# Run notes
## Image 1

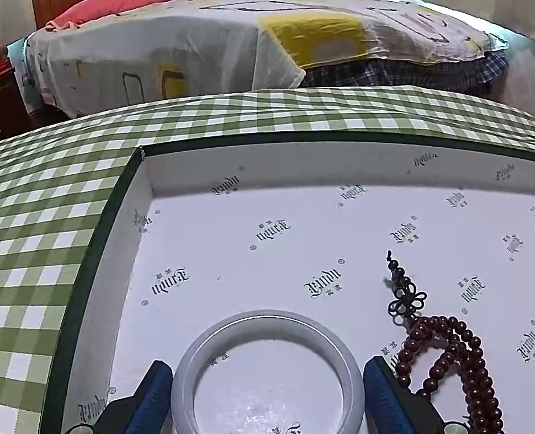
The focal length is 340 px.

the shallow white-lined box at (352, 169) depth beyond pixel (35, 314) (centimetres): 6
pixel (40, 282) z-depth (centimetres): 16
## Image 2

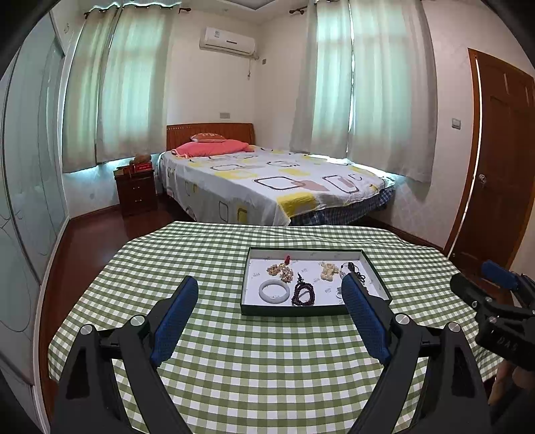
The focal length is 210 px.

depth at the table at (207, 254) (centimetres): 57
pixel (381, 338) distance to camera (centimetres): 6
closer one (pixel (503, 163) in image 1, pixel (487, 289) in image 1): pixel (487, 289) in image 1
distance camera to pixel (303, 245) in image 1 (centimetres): 17
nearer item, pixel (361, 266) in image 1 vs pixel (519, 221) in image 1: pixel (361, 266) in image 1
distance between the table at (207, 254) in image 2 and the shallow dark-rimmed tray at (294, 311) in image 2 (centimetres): 31
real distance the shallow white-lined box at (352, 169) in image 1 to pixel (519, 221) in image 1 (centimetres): 12
